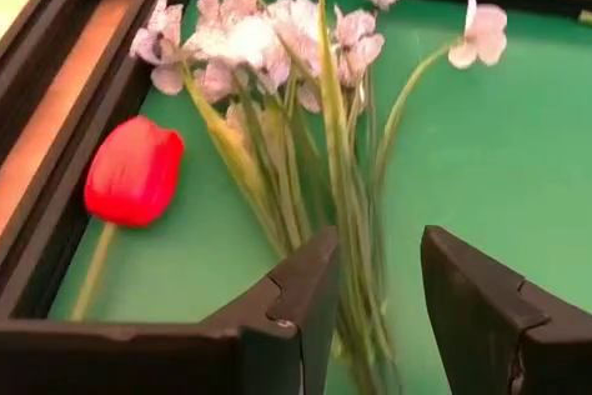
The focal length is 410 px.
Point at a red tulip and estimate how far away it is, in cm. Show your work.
Position in the image: (133, 170)
Opposite edges: (117, 224), (151, 120)
Size in pixels = sqrt((151 - 117)^2 + (224 - 120)^2) = 109 px
Physical size ≈ 4.9 cm
Distance from the camera = focal length * physical size / size in pixels = 410 * 4.9 / 109 = 18.4 cm
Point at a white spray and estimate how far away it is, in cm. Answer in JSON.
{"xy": [255, 38], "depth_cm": 20.7}
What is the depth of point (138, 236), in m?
0.18
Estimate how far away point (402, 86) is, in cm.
22.1
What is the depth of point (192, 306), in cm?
16.7
